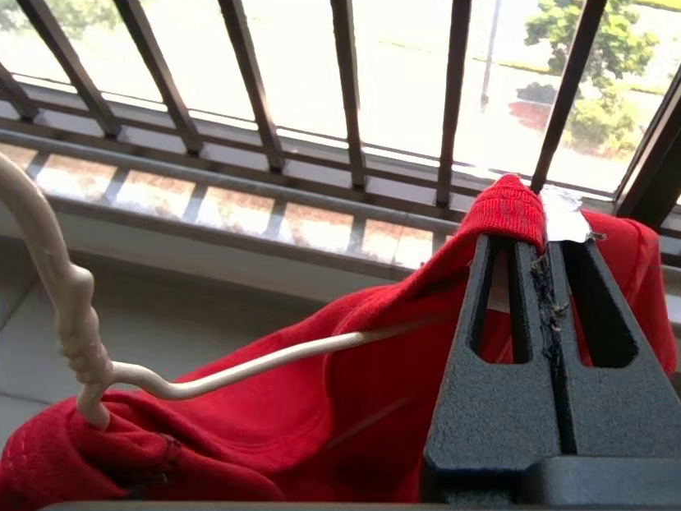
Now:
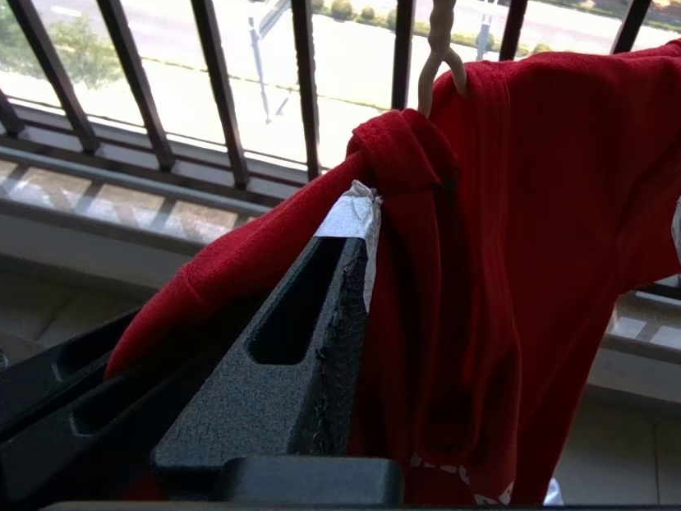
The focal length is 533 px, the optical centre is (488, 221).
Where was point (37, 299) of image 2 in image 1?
[20, 271]
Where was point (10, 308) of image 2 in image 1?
out of view
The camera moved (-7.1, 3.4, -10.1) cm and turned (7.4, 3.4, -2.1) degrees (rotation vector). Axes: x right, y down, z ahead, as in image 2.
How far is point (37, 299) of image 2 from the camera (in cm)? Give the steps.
In image 1: (20, 271)
Lens distortion: too large to triangulate
Estimated depth ≈ 104.0 cm
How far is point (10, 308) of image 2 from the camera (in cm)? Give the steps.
In image 1: out of view, so can't triangulate
Estimated depth ≈ 102.0 cm
